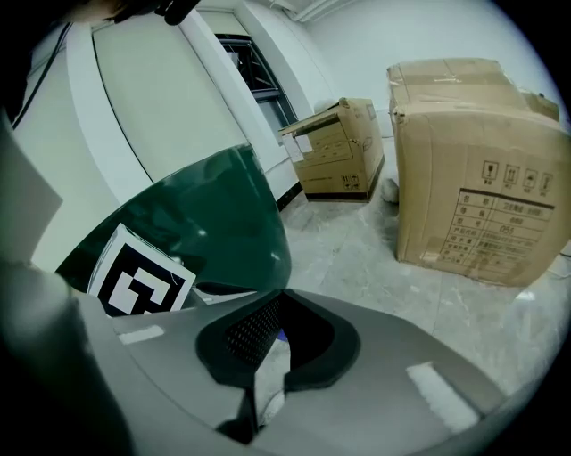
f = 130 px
which farther the point at <201, 128> or the point at <369, 253>: The point at <201, 128>
camera range to the point at <391, 257>: 16.2 inches
the point at <279, 343> range from camera: 14.0 inches
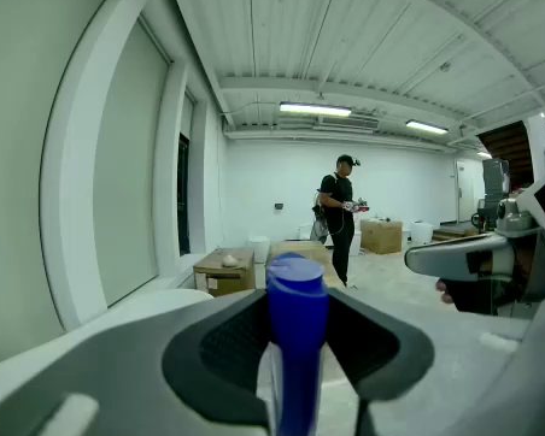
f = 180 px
which farther the point at <431, 253> or the point at <188, 119>: The point at <188, 119>
camera range to the point at <228, 190>: 149.8 inches
the point at <410, 219> range from camera: 154.7 inches
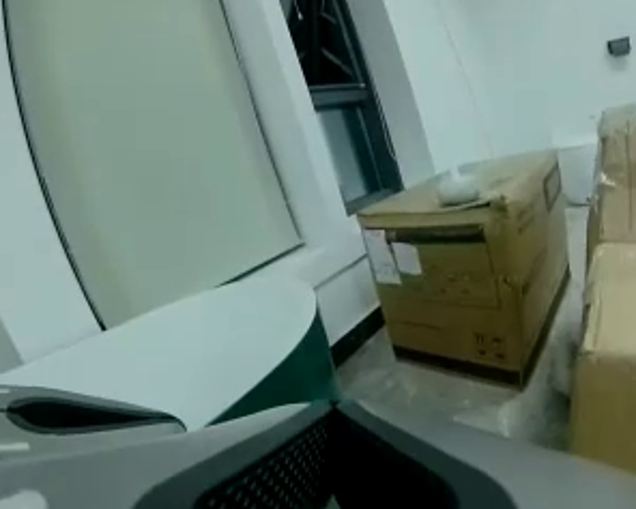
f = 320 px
which farther the point at <99, 224> or the point at <205, 258>: The point at <205, 258>
camera range to the point at <192, 136>: 41.4 inches
the point at <306, 179> range from camera: 46.5 inches
